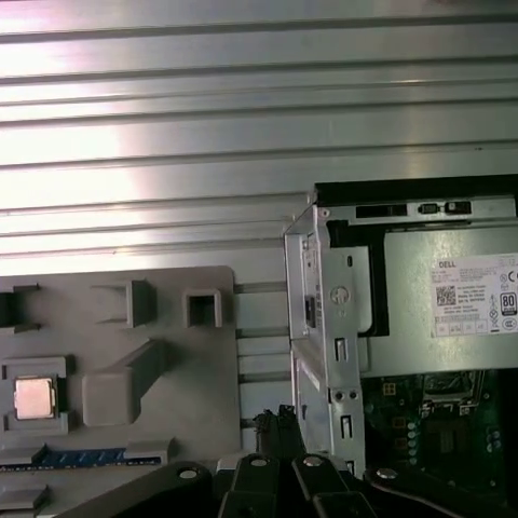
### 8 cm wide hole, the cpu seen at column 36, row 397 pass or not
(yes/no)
yes

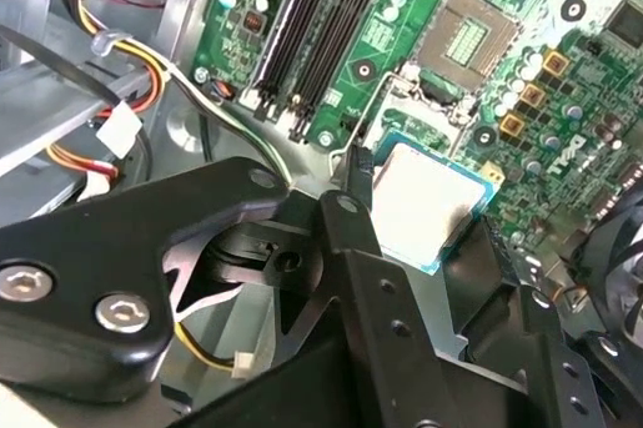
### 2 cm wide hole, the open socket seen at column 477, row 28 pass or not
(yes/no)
no

